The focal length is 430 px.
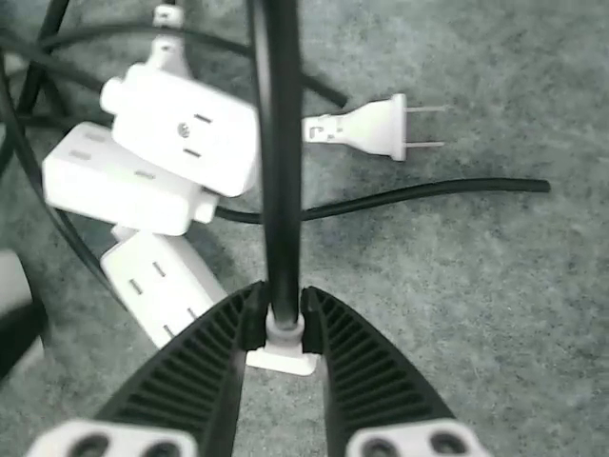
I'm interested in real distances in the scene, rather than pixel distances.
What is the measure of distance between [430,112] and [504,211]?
0.049m

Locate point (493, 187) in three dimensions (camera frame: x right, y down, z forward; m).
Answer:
(0.070, -0.016, 0.167)

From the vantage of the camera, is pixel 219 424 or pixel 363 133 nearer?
pixel 219 424

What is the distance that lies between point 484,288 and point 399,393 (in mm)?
102

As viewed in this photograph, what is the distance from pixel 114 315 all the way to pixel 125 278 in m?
0.032

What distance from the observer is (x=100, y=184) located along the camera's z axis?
0.147m

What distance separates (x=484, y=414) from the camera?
18.3 cm

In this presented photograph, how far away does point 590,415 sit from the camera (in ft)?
0.590

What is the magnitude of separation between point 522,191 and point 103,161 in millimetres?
157

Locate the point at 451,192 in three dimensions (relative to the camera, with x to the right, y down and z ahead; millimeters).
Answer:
(54, -14, 168)

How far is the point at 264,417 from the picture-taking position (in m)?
0.190

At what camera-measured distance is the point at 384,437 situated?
7.5 centimetres

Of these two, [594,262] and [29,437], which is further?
[29,437]

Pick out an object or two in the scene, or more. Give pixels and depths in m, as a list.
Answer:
- small white two-prong plug (281, 350): 0.125 m

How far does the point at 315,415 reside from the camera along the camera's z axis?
0.616 feet

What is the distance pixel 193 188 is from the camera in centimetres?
15.6

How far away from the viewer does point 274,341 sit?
0.122m

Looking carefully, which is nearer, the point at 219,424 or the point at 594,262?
the point at 219,424
